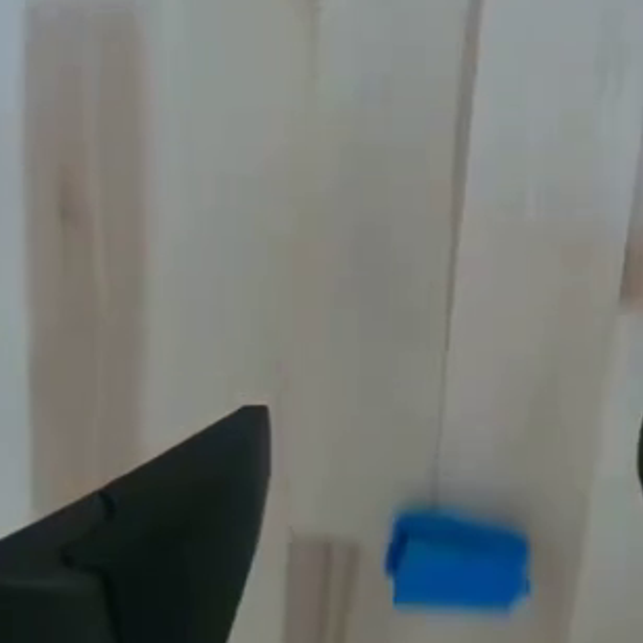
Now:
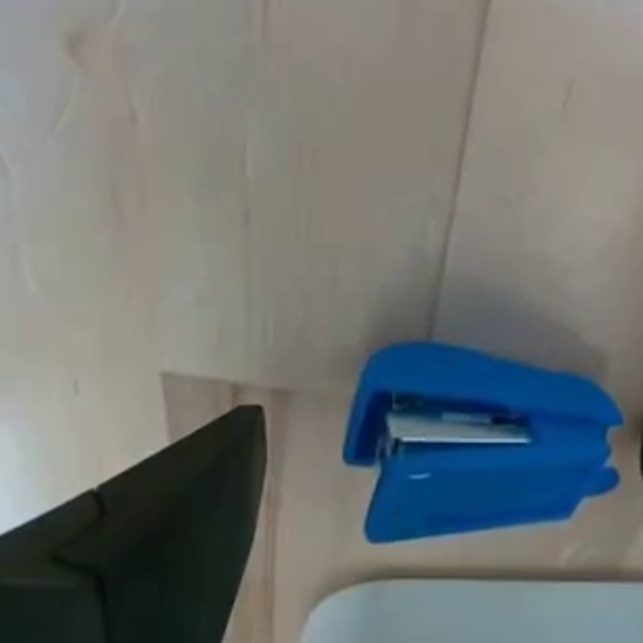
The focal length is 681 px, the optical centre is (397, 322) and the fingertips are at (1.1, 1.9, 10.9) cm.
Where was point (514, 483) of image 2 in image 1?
[473, 577]
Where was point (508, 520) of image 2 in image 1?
[471, 608]
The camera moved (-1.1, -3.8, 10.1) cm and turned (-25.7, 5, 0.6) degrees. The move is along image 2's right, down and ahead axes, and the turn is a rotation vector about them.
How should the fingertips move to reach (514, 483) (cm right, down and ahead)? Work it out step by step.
In image 1: (473, 577)
Lens distortion: small
Without the rotation = (473, 577) rotated by (25.7, -5, -0.6) degrees = (411, 259)
Disparity in y = 259 - 483 = -224 px
Pixels from centre = 259 - 322 = -63 px
Depth = (focal length × move down - pixels from centre × move ahead) / disparity = (681 × (-3.8) - (-63) × 10.1) / (-224) = (-2587.8 - (-636.3)) / (-224) = -1951.5 / (-224) = 8.7 cm
Right of the camera = (x - centre x) × depth / focal length = (514 - 397) × 8.7 / 681 = 1.5 cm
Down from the camera = (y - centre y) × depth / focal length = (483 - 322) × 8.7 / 681 = 2.1 cm
Offset = (right, down, depth) - fingertips = (1.5, 2.1, 8.7) - (1.1, 1.9, 10.9) = (0.4, 0.2, -2.2) cm
Between the fingers? yes
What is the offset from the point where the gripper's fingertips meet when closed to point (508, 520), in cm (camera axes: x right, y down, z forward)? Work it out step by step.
In image 1: (471, 608)
Lens distortion: small
Without the rotation = (471, 608) rotated by (25.7, -5, -0.6) degrees = (408, 286)
Disparity in y = 286 - 520 = -234 px
Pixels from centre = 286 - 322 = -36 px
Depth = (focal length × move down - pixels from centre × move ahead) / disparity = (681 × (-3.8) - (-36) × 10.1) / (-234) = (-2587.8 - (-363.6)) / (-234) = -2224.2 / (-234) = 9.5 cm
Right of the camera = (x - centre x) × depth / focal length = (508 - 397) × 9.5 / 681 = 1.5 cm
Down from the camera = (y - centre y) × depth / focal length = (520 - 322) × 9.5 / 681 = 2.8 cm
Offset = (right, down, depth) - fingertips = (1.5, 2.8, 9.5) - (1.1, 1.9, 10.9) = (0.4, 0.9, -1.4) cm
Between the fingers? yes
